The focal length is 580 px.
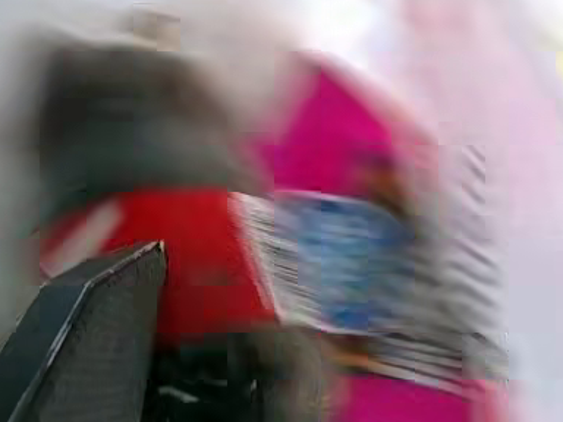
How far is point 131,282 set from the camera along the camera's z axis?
88mm

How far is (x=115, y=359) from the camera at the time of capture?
80 millimetres

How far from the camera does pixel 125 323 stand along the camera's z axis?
0.084m

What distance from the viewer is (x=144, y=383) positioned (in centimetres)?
9.0

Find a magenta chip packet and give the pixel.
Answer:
(380, 305)

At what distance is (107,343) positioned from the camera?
0.078 meters

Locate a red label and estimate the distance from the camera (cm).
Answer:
(167,245), 10.7 cm

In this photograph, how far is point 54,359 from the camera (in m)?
0.066
